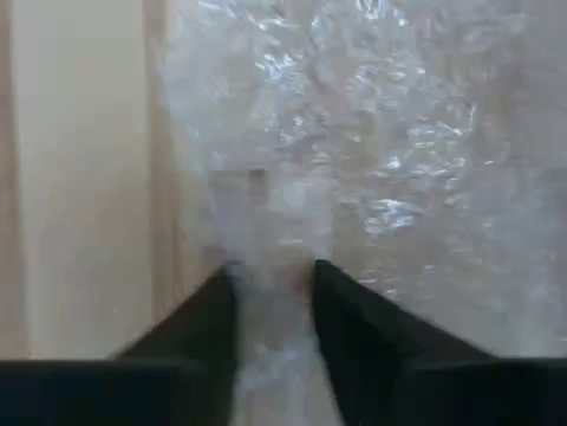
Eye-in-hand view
### Taking 9 centimetres as the threshold, is point (418, 342) beyond it from the camera?
nope

### Point (91, 264) nearer to the lens than point (164, 343)?
nope

### How distant is point (17, 140) from point (38, 175)? Use centimeters.
1.0

### Depth to point (38, 175), please. Use centimeters.
8.8

### What is the depth value of point (225, 212)? Use centimeters.
9.5

### Find the depth of point (17, 140). Use centimeters.
8.7

### What's the z-distance of point (10, 184) from the camera? Use centimeters.
8.7

